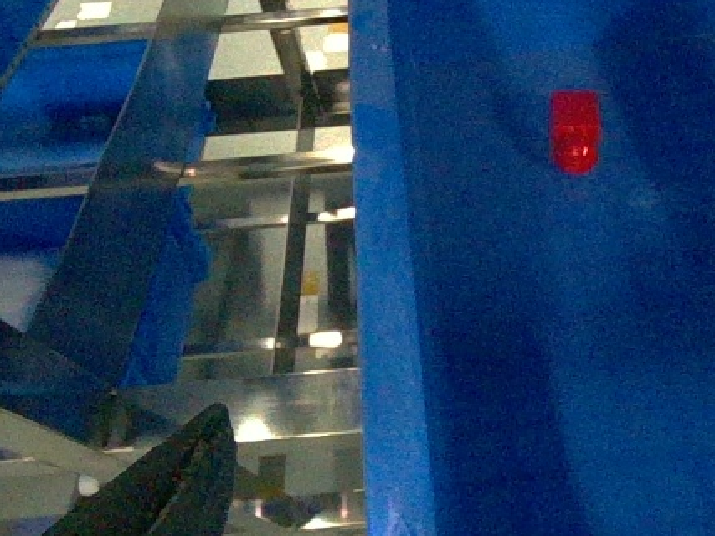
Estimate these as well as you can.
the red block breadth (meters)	0.035
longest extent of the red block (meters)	0.059
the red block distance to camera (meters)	0.453
